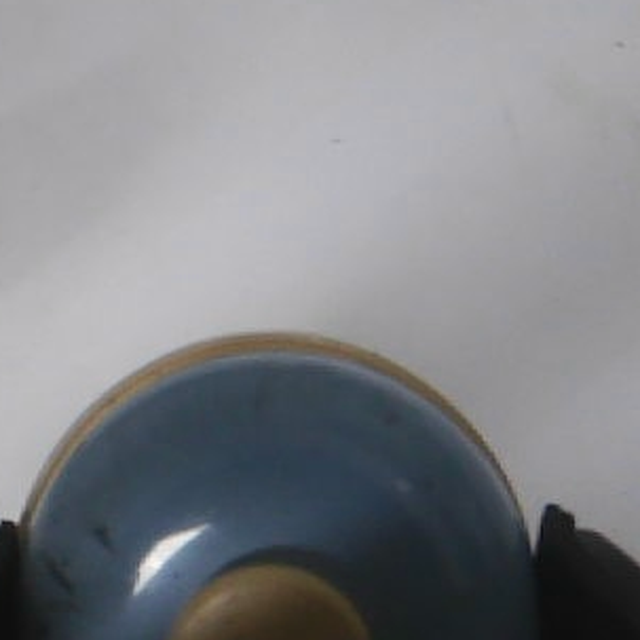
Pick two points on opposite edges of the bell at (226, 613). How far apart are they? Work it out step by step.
Real size ≈ 5.1 cm
Opposite edges: (24, 613), (533, 613)
Size in pixels = 533 − 24 = 509 px
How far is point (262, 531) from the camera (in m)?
0.093
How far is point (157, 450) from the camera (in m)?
0.099
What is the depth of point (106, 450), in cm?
10.2
